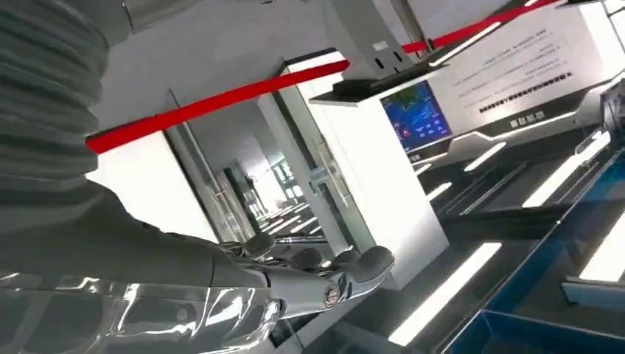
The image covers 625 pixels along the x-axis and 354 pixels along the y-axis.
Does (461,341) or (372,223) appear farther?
(372,223)

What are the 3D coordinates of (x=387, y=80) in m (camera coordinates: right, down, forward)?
(0.282, -0.374, 1.207)

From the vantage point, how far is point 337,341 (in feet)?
11.49

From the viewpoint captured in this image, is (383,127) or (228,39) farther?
(383,127)

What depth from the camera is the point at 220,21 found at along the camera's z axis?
220.1 centimetres

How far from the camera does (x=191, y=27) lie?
2.12 metres

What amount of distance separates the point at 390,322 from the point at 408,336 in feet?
2.30

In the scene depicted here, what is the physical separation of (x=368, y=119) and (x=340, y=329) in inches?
100.66

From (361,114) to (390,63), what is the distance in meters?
2.80

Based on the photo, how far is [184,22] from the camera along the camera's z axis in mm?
2032

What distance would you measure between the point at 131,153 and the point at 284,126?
188.9 cm

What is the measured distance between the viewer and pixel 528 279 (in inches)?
107.10

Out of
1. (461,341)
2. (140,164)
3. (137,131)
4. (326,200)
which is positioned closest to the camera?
(137,131)

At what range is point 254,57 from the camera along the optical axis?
3.06 m

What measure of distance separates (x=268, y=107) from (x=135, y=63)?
233.0 centimetres

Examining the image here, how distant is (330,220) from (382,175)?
38.83 inches

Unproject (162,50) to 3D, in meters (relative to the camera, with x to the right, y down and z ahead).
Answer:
(-1.049, -0.899, 2.207)

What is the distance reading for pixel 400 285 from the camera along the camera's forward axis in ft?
12.66

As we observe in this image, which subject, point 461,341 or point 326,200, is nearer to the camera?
point 461,341

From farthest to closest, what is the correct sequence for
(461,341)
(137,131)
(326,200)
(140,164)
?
(326,200) > (140,164) > (461,341) > (137,131)

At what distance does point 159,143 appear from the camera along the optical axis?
3.33 metres

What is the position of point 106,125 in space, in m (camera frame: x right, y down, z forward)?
(-1.903, -0.495, 2.914)

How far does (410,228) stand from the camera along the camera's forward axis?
4.13 m
